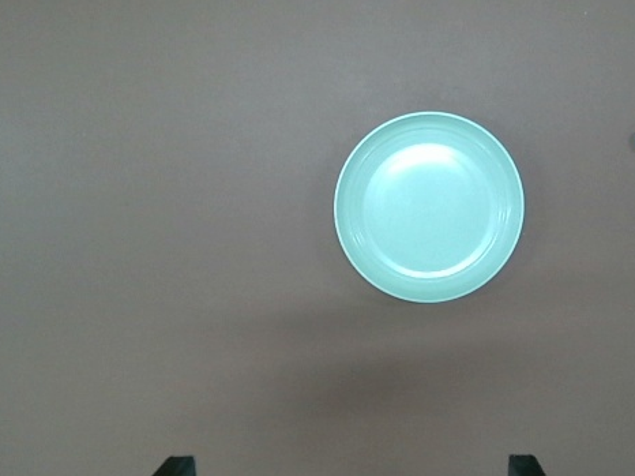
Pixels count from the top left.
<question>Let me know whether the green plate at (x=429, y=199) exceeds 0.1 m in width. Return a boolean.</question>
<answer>True</answer>
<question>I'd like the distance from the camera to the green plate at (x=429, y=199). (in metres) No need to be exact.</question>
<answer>Roughly 0.57 m</answer>
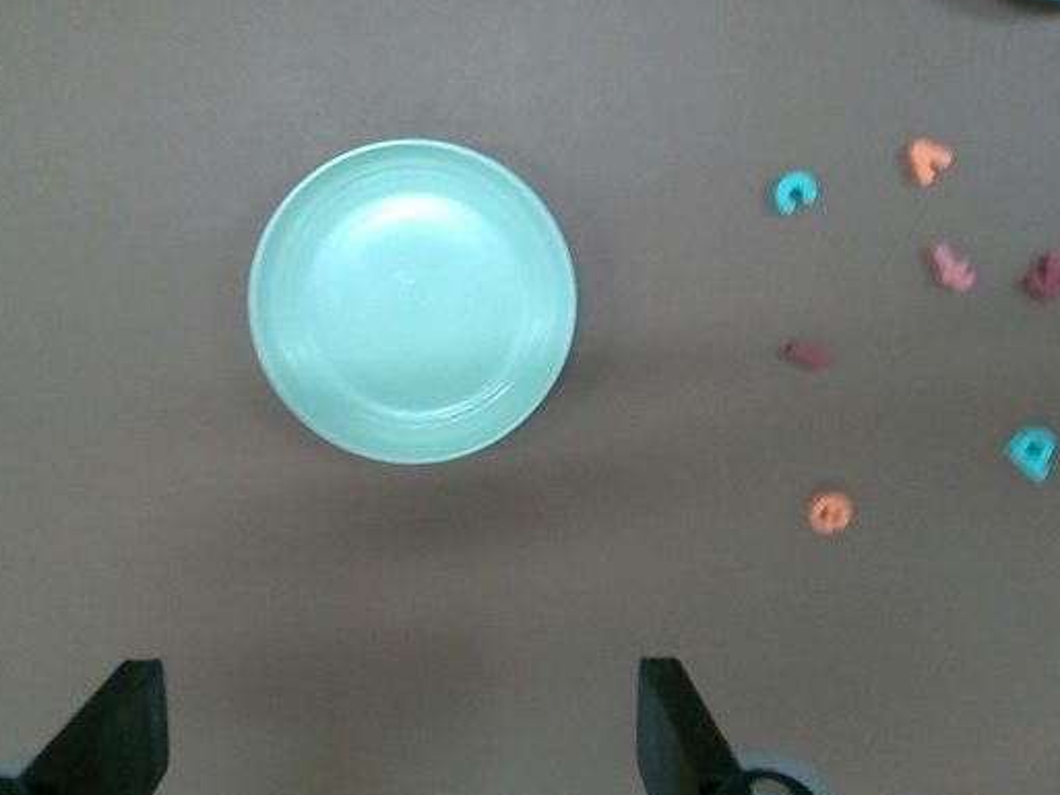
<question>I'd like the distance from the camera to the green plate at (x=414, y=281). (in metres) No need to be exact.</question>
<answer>Roughly 0.50 m</answer>
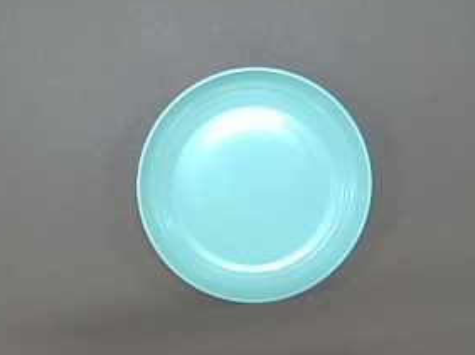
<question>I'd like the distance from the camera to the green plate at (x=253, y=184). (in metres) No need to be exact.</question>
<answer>Roughly 0.57 m</answer>
